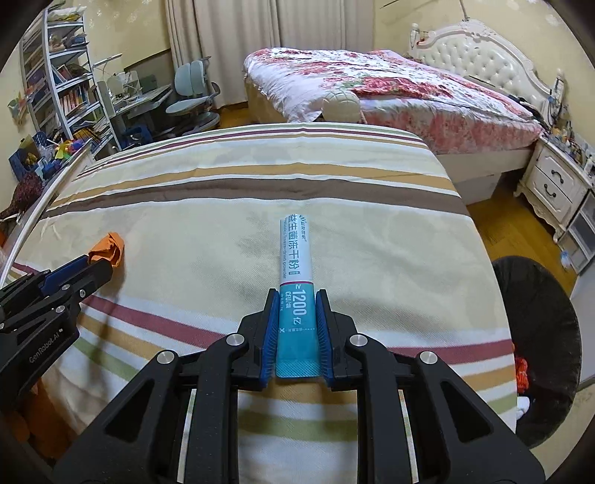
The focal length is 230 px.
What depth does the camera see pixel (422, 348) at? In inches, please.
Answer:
4.3 inches
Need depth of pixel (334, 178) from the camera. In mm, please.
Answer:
217 millimetres
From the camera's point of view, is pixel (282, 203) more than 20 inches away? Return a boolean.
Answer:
false
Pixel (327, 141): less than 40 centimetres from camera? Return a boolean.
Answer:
true
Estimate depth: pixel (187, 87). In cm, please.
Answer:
176.7 centimetres
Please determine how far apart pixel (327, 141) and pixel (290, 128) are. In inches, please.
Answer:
3.0 inches
